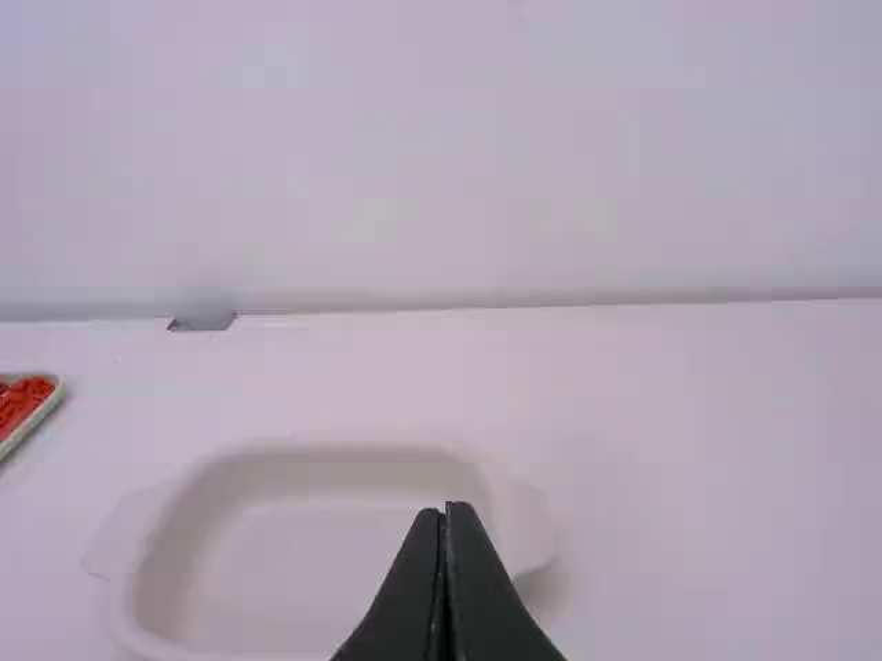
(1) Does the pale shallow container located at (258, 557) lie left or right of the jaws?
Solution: left
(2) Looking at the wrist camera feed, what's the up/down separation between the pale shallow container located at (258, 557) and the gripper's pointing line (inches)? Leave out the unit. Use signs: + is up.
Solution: -7.3
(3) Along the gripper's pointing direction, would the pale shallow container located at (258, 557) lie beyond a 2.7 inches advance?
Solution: Yes
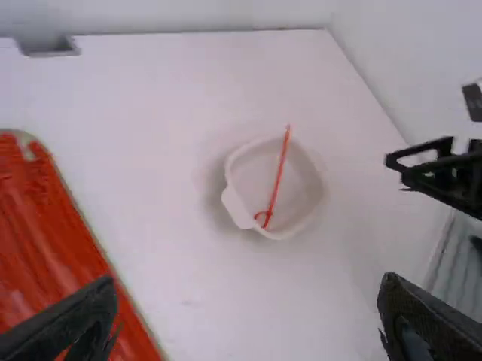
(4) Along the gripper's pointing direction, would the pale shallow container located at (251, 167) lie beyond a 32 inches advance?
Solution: No
